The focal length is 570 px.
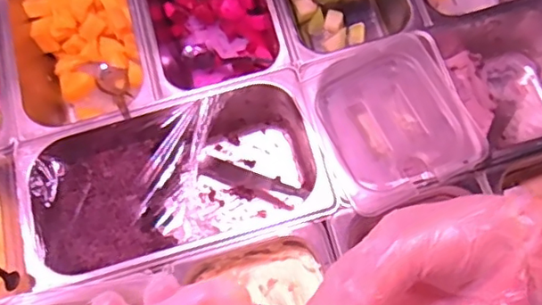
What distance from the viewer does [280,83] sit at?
647mm

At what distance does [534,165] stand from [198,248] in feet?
1.25

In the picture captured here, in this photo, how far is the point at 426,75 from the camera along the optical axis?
0.62m

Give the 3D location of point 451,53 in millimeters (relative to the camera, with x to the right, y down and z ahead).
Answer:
(228, -126, 707)

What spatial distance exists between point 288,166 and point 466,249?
17.29 inches

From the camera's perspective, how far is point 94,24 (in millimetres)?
766

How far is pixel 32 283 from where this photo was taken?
612 mm

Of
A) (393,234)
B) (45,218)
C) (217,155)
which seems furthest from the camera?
(217,155)

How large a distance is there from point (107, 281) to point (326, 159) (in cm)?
25.9

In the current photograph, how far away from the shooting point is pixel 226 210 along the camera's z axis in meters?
0.72

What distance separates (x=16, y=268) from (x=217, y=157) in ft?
0.85

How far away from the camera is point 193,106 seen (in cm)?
66.1

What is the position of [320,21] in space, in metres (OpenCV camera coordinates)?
(0.067, -0.178, 0.771)

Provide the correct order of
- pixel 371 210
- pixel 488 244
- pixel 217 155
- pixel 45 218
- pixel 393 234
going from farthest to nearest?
pixel 217 155 → pixel 45 218 → pixel 371 210 → pixel 393 234 → pixel 488 244

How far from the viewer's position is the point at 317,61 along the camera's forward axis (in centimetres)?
65.6

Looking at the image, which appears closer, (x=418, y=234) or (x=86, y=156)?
(x=418, y=234)

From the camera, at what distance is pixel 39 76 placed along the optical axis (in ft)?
2.51

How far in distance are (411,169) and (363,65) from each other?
5.17 inches

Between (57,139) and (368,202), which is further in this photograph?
(57,139)

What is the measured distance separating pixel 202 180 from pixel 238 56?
0.17m

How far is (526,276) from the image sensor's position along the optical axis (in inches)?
11.70

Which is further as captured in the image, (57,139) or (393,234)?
(57,139)

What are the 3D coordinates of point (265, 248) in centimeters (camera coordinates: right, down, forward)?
(-0.6, 10.4, 62.9)
